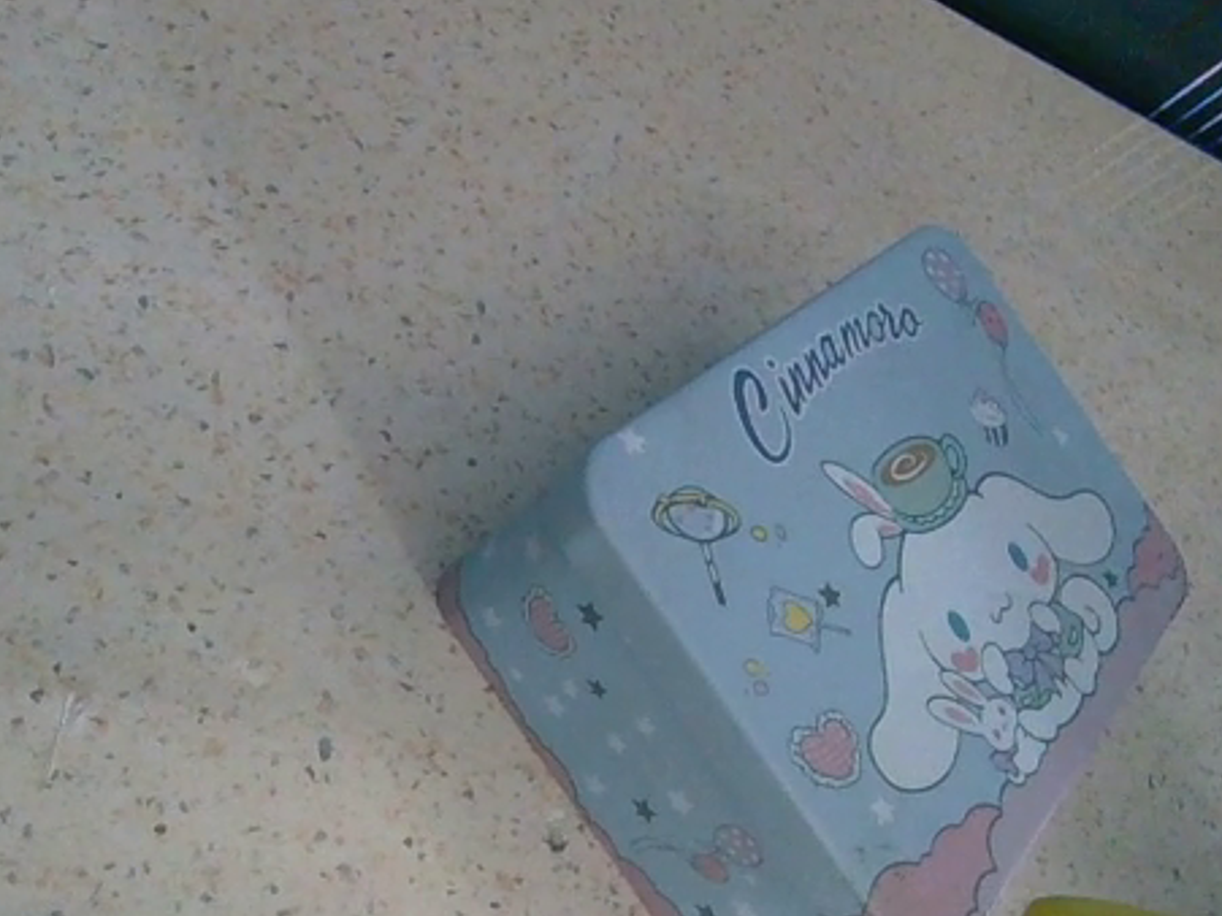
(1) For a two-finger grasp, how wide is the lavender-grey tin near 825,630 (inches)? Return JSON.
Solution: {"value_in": 5.0}
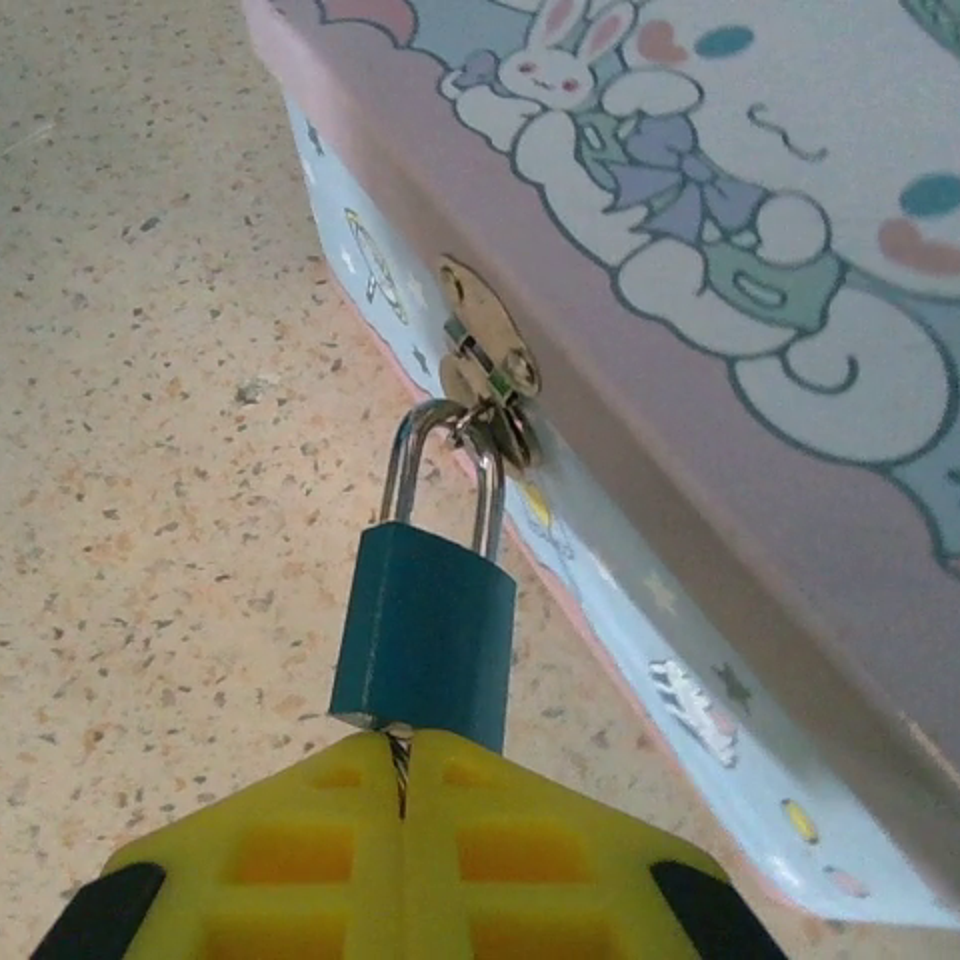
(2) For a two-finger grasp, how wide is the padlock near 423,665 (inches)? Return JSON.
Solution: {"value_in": 0.8}
